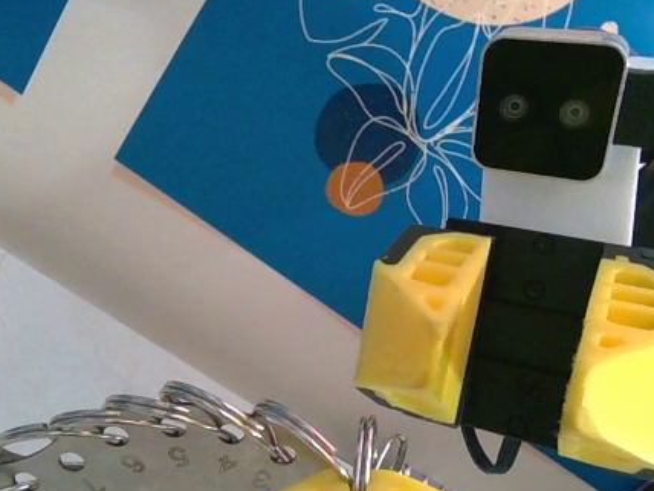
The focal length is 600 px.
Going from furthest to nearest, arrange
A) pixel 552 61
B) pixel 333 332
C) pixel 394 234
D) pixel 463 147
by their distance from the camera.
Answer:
pixel 333 332 → pixel 394 234 → pixel 463 147 → pixel 552 61

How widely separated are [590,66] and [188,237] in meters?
0.57

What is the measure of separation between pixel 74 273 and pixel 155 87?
0.24m

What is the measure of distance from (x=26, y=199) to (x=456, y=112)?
1.587 feet

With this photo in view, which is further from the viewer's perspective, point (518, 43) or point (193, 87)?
point (193, 87)

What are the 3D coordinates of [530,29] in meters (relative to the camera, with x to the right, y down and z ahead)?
(0.062, -0.066, 0.184)

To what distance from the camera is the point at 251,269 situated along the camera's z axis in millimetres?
699

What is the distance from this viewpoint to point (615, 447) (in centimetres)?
11.4

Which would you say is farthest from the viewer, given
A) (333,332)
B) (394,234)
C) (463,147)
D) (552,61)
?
(333,332)

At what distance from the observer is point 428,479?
0.78 metres

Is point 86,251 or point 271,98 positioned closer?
point 271,98

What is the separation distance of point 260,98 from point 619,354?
1.824 ft

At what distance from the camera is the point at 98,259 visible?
71.1 cm

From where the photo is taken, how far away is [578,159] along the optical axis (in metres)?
0.18

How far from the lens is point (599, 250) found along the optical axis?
0.18m

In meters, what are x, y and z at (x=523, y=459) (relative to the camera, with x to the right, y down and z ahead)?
(0.257, 0.280, 0.761)

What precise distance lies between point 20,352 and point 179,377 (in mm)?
162

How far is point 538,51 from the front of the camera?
17.7 cm

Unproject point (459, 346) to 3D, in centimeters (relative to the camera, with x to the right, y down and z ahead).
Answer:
(3.2, 2.5, 14.4)

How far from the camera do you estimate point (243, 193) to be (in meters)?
0.67

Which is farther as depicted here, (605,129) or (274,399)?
(274,399)

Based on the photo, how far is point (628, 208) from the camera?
187 mm

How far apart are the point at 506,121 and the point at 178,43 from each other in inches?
19.78
